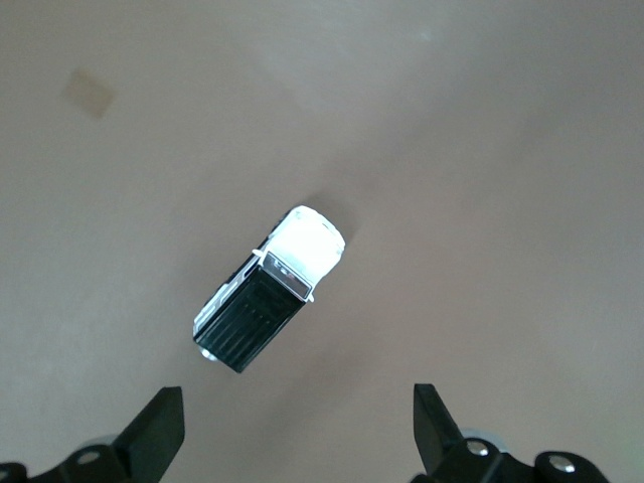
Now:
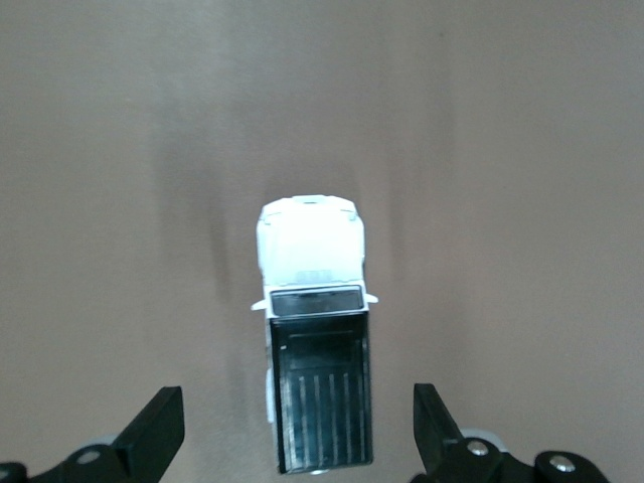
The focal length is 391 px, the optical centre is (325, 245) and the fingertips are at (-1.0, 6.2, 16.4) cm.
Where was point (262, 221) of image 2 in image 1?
[295, 212]
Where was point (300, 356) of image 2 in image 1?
[255, 294]
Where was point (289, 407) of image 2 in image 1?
[228, 312]
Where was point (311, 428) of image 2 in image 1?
[228, 331]
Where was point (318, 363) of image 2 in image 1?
[260, 305]
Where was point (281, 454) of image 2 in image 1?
[202, 330]
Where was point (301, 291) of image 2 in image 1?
[283, 264]
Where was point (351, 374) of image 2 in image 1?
[270, 324]
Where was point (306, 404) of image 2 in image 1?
[237, 318]
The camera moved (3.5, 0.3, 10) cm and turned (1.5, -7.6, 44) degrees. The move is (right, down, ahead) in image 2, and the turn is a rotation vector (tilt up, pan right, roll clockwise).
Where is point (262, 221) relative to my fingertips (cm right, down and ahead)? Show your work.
Same point in image 1: (295, 212)
Lens distortion: small
Corrected for the turn = (295, 212) rotated by (-1.5, 7.6, -44) degrees = (331, 232)
Disparity in x = 331 - 262 = 69 px
Pixels from centre = 331 - 325 = 6 px
Depth = (focal length × move right - pixels from centre × move ahead) / disparity = (391 × 3.5 - 6 × 10) / 69 = (1368.5 - 60) / 69 = 1308.5 / 69 = 19.0 cm
Right of the camera = (x - centre x) × depth / focal length = (262 - 325) × 19.0 / 391 = -3.1 cm
Down from the camera = (y - centre y) × depth / focal length = (221 - 245) × 19.0 / 391 = -1.2 cm
From the fingertips = (right, down, depth) - fingertips = (-3.1, -1.2, 19.0) - (-1.0, 6.2, 16.4) = (-2.1, -7.4, 2.6) cm
Between the fingers? no
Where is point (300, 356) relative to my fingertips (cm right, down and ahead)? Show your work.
Same point in image 1: (255, 294)
Lens distortion: small
Corrected for the turn = (255, 294) rotated by (-1.5, 7.6, -44) degrees = (359, 319)
Disparity in x = 359 - 300 = 59 px
Pixels from centre = 359 - 325 = 34 px
Depth = (focal length × move right - pixels from centre × move ahead) / disparity = (391 × 3.5 - 34 × 10) / 59 = (1368.5 - 340) / 59 = 1028.5 / 59 = 17.4 cm
Right of the camera = (x - centre x) × depth / focal length = (300 - 325) × 17.4 / 391 = -1.1 cm
Down from the camera = (y - centre y) × depth / focal length = (356 - 245) × 17.4 / 391 = 4.9 cm
From the fingertips = (right, down, depth) - fingertips = (-1.1, 4.9, 17.4) - (-1.0, 6.2, 16.4) = (-0.1, -1.3, 1.0) cm
Between the fingers? maybe
